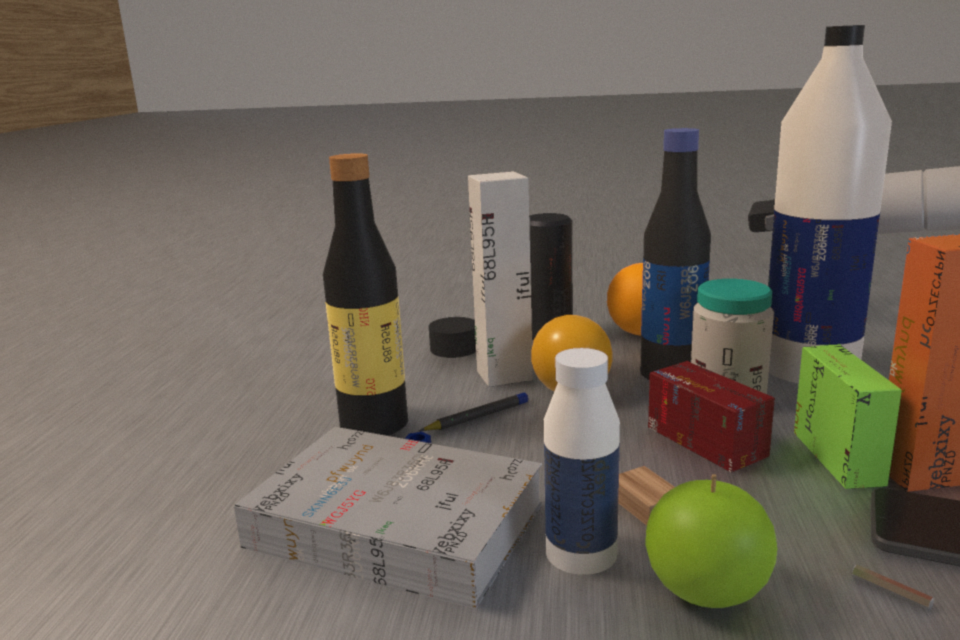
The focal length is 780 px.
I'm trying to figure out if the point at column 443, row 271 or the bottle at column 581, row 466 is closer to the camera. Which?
bottle at column 581, row 466
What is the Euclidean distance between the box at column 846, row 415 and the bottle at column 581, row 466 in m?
0.219
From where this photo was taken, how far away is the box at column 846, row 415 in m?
0.543
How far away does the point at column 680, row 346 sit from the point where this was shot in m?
0.717
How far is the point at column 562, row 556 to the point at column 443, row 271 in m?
0.707
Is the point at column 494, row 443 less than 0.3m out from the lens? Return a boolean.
false
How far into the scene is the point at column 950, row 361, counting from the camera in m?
0.514
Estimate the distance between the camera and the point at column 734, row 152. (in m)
2.195
